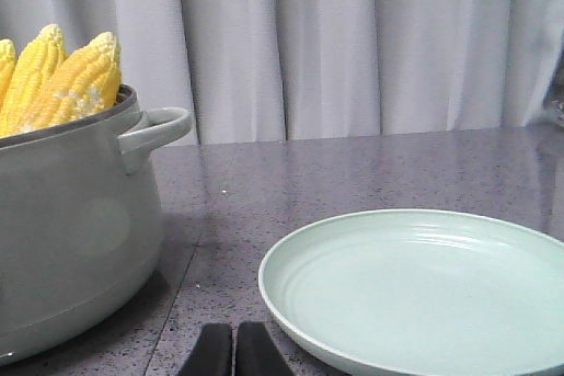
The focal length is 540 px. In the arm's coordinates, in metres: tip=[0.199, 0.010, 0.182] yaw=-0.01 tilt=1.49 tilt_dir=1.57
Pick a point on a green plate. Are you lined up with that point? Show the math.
Green plate: at (427, 294)
Spot straight below the gripper: below the picture
Gap right in the picture ≈ 0.118 m
Gap up in the picture ≈ 0.197 m
Picture right, in the arm's axes = (cos(yaw), sin(yaw)) = (cos(-0.01), sin(-0.01)) = (1.000, -0.010)
Picture up, in the arm's axes = (-sin(yaw), cos(yaw)) = (0.010, 1.000)
Move = gap right × picture right + gap up × picture up = 0.118 × (1.000, -0.010) + 0.197 × (0.010, 1.000) = (0.120, 0.196) m
Target = tip + move = (0.199, 0.010) + (0.120, 0.196) = (0.319, 0.206) m
Length of the move = √(0.120² + 0.196²) = 0.230 m
Lined up (within 0.02 m)? 0.230 ≥ 0.02, so no
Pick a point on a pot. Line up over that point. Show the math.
Pot: at (29, 257)
Spot straight below the gripper: below the picture
Gap right in the picture ≈ -0.108 m
Gap up in the picture ≈ 0.152 m
Picture right, in the arm's axes = (cos(yaw), sin(yaw)) = (cos(-0.01), sin(-0.01)) = (1.000, -0.010)
Picture up, in the arm's axes = (-sin(yaw), cos(yaw)) = (0.010, 1.000)
Move = gap right × picture right + gap up × picture up = -0.108 × (1.000, -0.010) + 0.152 × (0.010, 1.000) = (-0.106, 0.153) m
Target = tip + move = (0.199, 0.010) + (-0.106, 0.153) = (0.093, 0.163) m
Length of the move = √((-0.106)² + 0.153²) = 0.186 m
Lined up before the move (within 0.02 m)? 0.186 ≥ 0.02, so no
